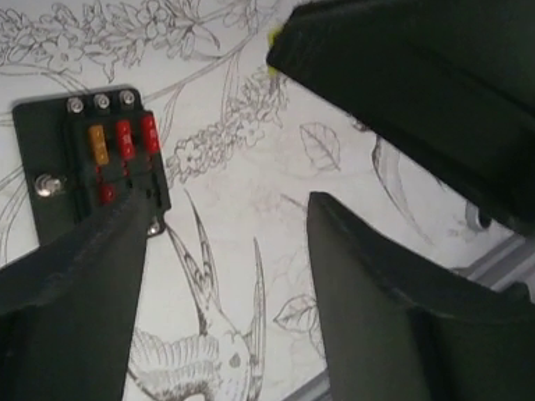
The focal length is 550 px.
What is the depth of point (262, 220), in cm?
36.4
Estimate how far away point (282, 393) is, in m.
0.364
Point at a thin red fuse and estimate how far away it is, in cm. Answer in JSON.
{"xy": [148, 123], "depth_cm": 28.7}
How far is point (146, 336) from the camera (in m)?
0.307
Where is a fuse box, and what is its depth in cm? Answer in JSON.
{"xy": [88, 144], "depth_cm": 27.3}
